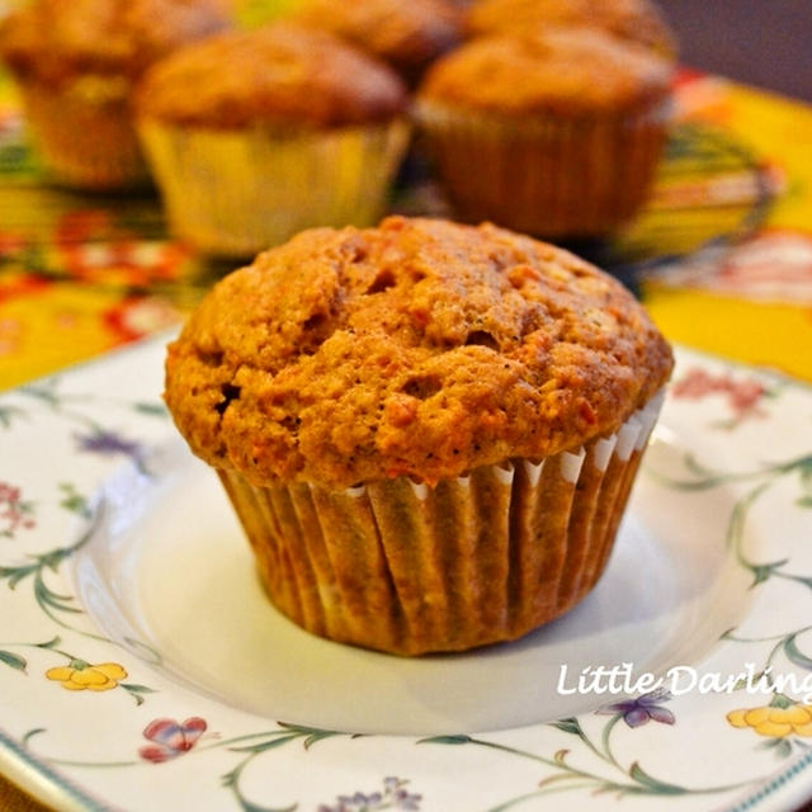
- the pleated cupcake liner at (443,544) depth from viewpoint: 9.6 in
